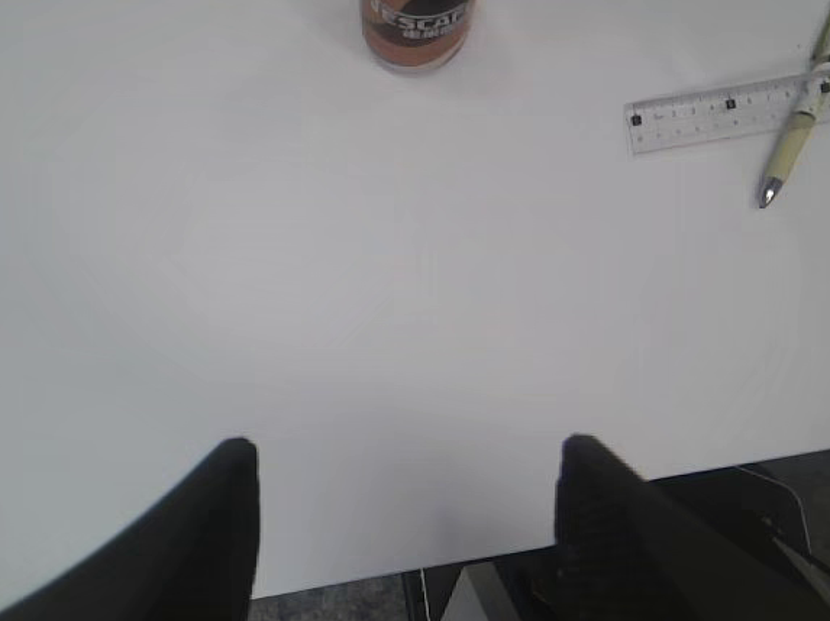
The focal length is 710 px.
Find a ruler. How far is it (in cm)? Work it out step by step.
Position in the image: (756, 107)
Edge pixels: (739, 85), (748, 135)
Size in pixels = √((748 - 739)² + (135 - 85)²) = 51 px
Actual size ≈ 2.8 cm
Distance from the camera = focal length · actual size / size in pixels = 710 · 2.8 / 51 = 39.0 cm
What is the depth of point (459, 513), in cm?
37.6
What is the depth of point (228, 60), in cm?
39.0
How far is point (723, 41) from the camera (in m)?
0.396
